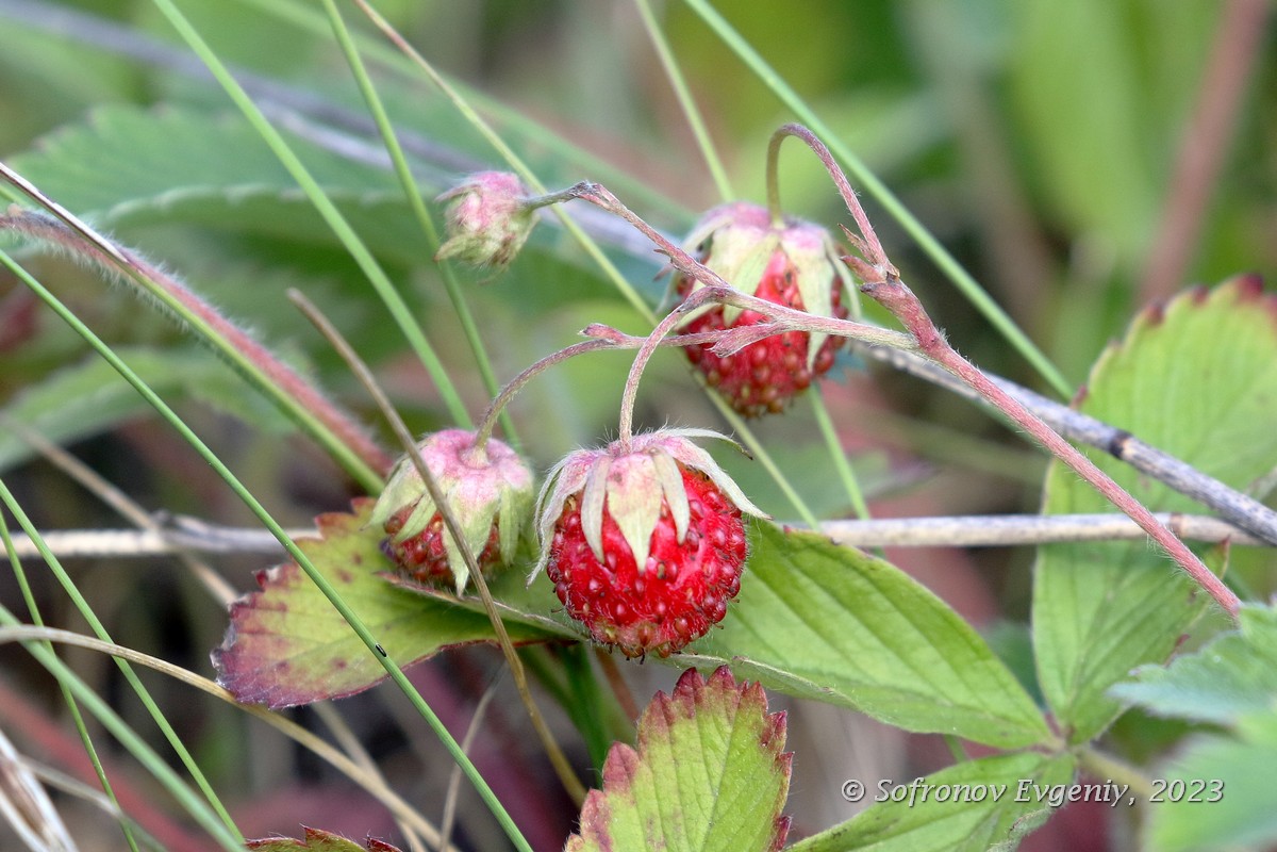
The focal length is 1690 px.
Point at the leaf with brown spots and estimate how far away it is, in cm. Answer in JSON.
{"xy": [318, 635], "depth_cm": 10.7}
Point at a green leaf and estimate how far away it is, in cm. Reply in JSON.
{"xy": [867, 644], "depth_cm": 11.1}
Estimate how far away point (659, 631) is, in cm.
10.0
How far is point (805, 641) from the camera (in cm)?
11.0
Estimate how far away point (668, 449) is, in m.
0.102
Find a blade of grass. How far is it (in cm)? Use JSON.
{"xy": [458, 536], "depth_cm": 10.1}
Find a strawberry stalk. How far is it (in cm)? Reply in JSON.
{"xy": [983, 386], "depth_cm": 10.3}
